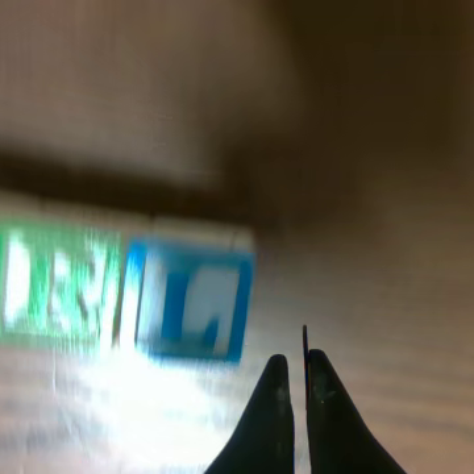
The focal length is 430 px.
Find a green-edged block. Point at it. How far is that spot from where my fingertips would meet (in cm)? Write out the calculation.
Where the fingertips would meet: pixel (284, 392), depth ≈ 9.5 cm
Green-edged block: pixel (54, 262), depth ≈ 9.6 cm
Forward = object depth - fingertip depth = 9.6 - 9.5 = 0.1 cm
Right of the fingertips ≈ -5.2 cm
Down from the fingertips ≈ -2.9 cm
Distance = √(forward² + right² + down²) = √(0.1² + (-5.2)² + (-2.9)²) = 6.0 cm
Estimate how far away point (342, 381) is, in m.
0.142
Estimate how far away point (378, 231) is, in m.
0.134
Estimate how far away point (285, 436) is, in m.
0.063
